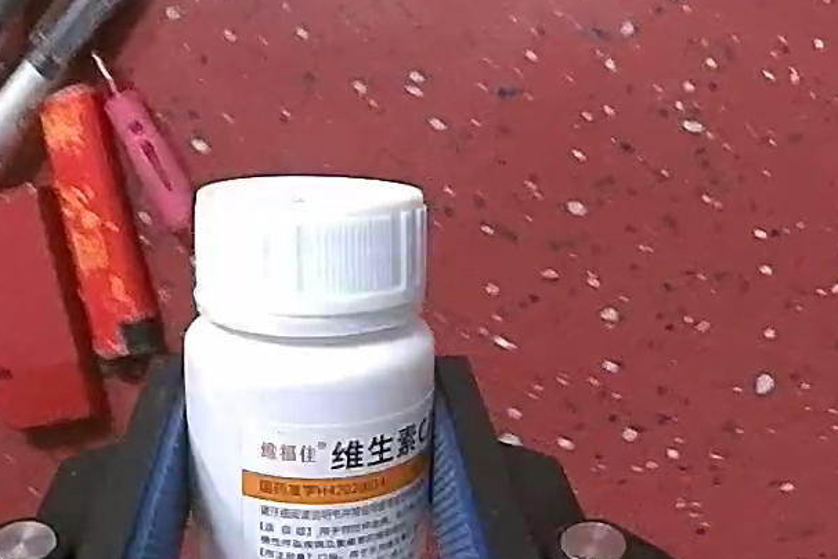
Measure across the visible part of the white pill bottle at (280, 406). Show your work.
Actual size ~ 3.0 cm
Edge pixels: (187, 406), (432, 406)
Size in pixels = 432 - 187 = 245 px
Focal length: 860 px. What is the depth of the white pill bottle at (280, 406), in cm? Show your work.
Distance = focal length * actual size / size in pixels = 860 * 3.0 / 245 = 10.5 cm
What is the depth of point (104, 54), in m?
0.273
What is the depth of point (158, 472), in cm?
9.3
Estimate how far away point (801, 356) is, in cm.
23.6
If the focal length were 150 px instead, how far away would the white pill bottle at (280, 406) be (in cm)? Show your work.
Distance = focal length * actual size / size in pixels = 150 * 3.0 / 245 = 1.8 cm
